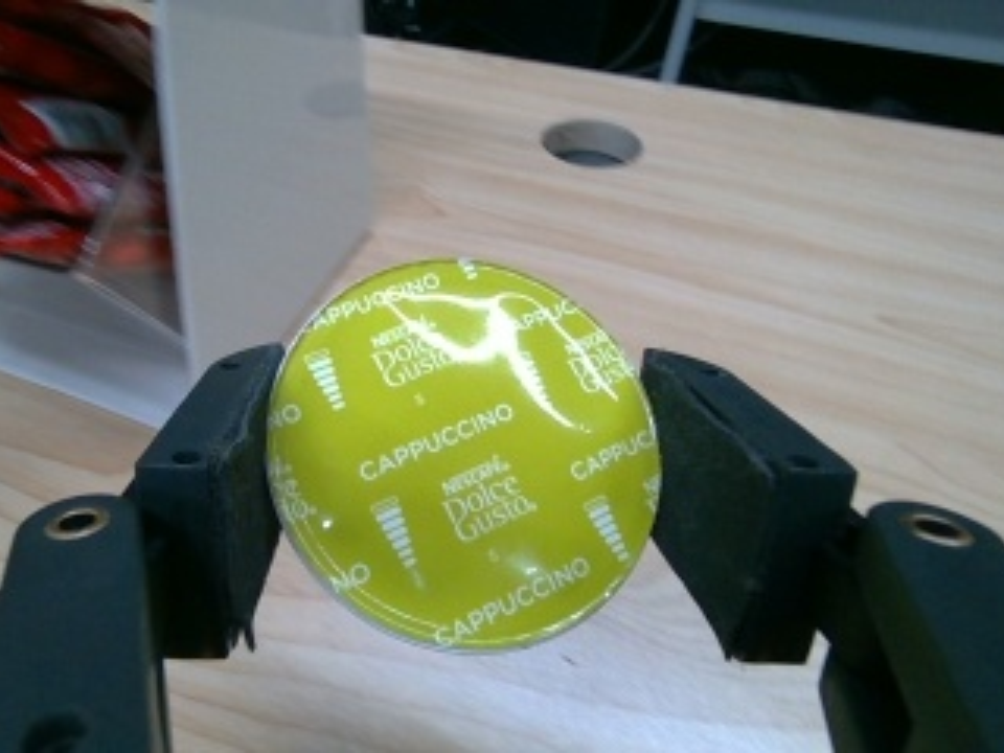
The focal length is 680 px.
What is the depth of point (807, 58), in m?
1.80
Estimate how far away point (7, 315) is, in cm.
25.4
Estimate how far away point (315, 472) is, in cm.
7.8
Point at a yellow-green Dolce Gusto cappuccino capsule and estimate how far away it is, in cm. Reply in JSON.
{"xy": [465, 462], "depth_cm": 7.7}
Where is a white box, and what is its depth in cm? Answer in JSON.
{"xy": [105, 337], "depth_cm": 24.5}
